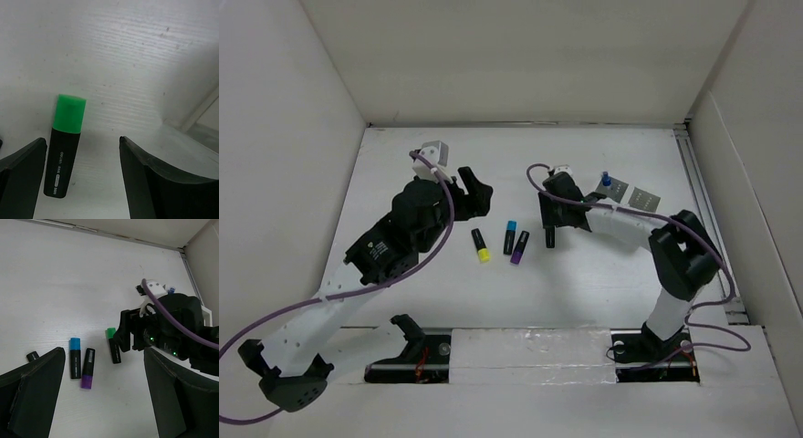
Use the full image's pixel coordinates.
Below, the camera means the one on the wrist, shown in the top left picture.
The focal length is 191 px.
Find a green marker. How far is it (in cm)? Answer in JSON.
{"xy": [64, 163], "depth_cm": 18.1}
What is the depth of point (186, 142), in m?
0.191
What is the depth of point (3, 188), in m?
0.076
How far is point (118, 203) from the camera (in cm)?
20.5
